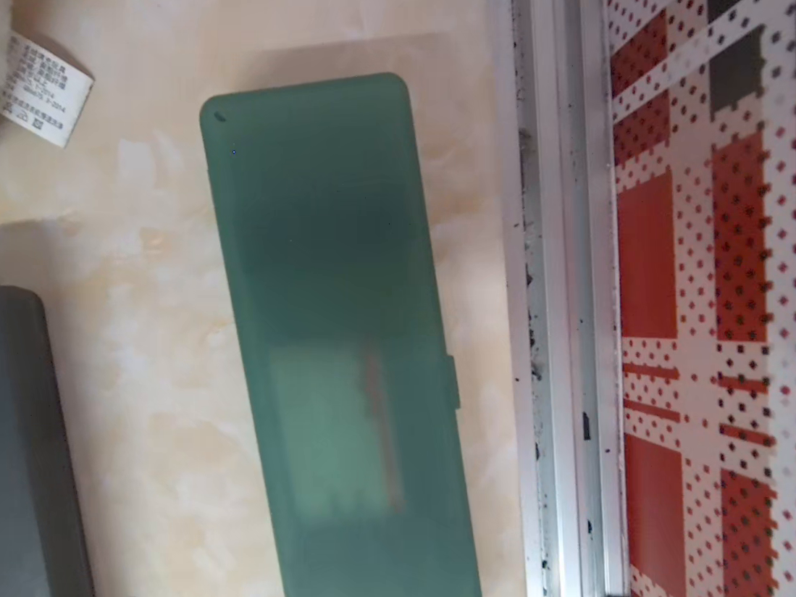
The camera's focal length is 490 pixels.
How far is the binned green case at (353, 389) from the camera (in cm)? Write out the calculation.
True size ≈ 7.2 cm
Edge pixels: (251, 407), (453, 373)
Size in the image = √((453 − 251)² + (407 − 373)²) = 205 px
Distance = focal length × true size / size in the image = 490 × 7.2 / 205 = 17.2 cm
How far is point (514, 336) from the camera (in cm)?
20.1
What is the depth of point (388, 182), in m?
0.167
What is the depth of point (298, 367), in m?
0.170
